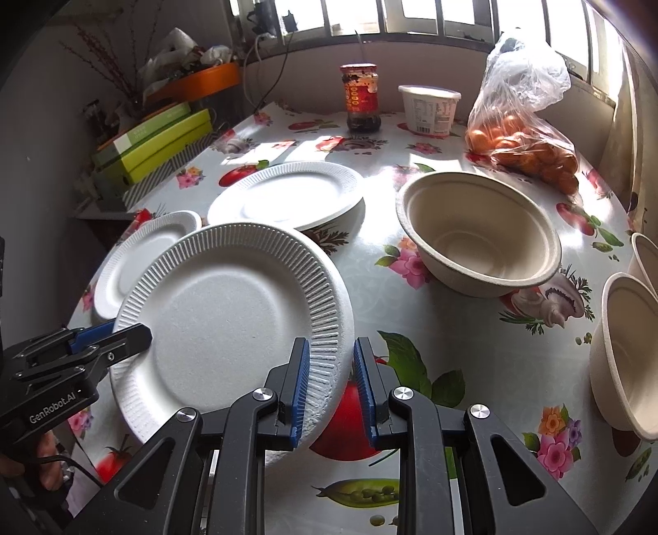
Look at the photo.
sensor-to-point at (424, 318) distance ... 15.9 centimetres
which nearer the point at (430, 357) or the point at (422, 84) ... the point at (430, 357)
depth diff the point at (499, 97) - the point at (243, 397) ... 16.9 centimetres
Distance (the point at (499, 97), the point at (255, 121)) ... 50.0 centimetres
